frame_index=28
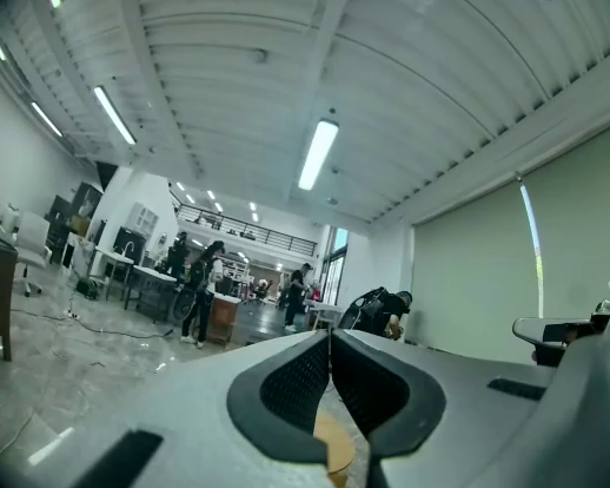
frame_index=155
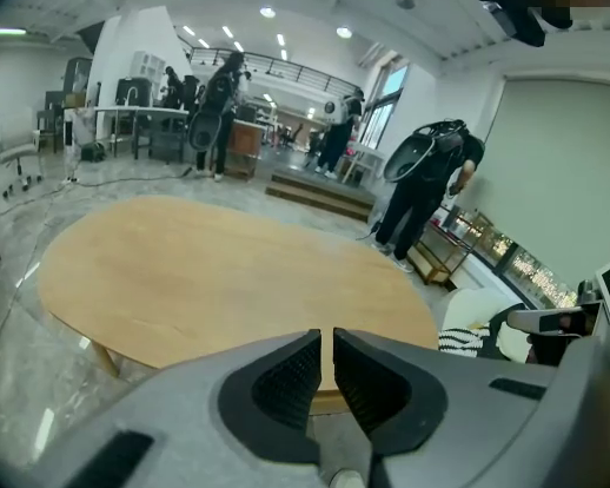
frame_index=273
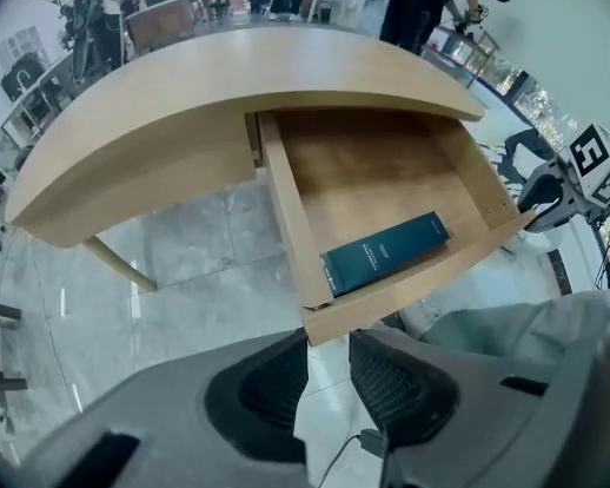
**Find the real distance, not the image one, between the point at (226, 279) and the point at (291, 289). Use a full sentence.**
Going straight from the point at (226, 279) to the point at (291, 289) covers 0.6 feet.

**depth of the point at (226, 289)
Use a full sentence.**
Seen from the camera, the point at (226, 289) lies at a depth of 1.6 feet.

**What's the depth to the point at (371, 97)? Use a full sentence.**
The range from the camera to the point at (371, 97) is 0.4 feet.

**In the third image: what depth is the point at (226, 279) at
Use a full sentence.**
The distance between the lens and the point at (226, 279) is 1.6 feet.

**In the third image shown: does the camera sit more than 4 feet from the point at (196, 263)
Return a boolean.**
False

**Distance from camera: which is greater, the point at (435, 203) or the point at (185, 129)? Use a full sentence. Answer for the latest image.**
For the point at (435, 203) versus the point at (185, 129), the deeper object is the point at (435, 203).

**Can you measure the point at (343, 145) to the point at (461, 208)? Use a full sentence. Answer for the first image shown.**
In the real scene, the point at (343, 145) and the point at (461, 208) are separated by 5.7 feet, point to point.

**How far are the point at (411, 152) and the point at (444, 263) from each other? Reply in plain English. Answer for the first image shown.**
Straight-line distance, the point at (411, 152) to the point at (444, 263): 4.8 feet.

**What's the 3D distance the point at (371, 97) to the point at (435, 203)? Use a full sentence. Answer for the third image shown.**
The segment joining the point at (371, 97) and the point at (435, 203) has a length of 0.6 feet.

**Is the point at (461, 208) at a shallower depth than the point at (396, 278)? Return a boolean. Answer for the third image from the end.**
True

